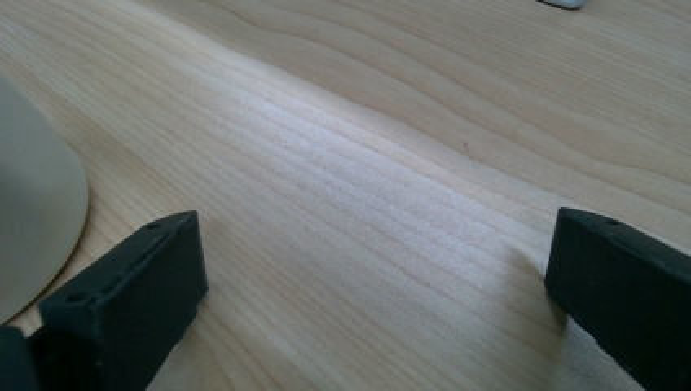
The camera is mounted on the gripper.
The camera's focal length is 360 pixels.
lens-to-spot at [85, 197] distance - 0.106 metres.
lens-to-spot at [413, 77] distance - 0.134 metres.
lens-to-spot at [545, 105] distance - 0.128 metres.
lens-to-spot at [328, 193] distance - 0.111 metres.
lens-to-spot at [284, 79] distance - 0.133 metres.
